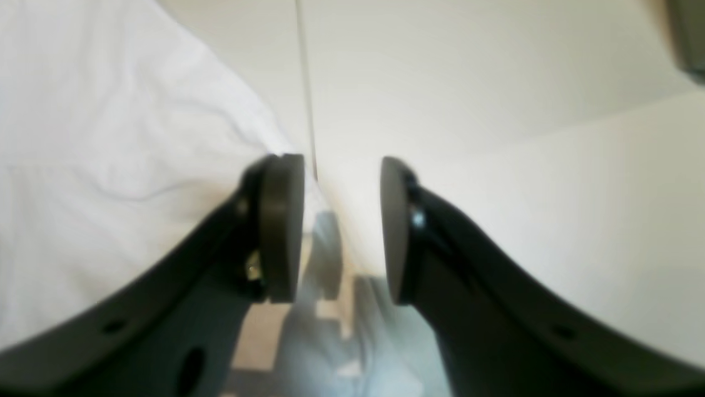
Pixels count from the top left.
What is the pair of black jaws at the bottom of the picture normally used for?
Grasping and holding objects
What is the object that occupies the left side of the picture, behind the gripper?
A piece of white fabric
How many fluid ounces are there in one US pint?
16 fluid ounces
For this image, determine the depth of the point at (x=67, y=111). (Unit: centimeters) Just the number.
19.8
Can you measure the point at (x=612, y=149) to the point located at (x=62, y=171)? (Unit: centimeters) Just the number.
31.2
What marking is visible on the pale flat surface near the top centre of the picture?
A thin, dark straight line
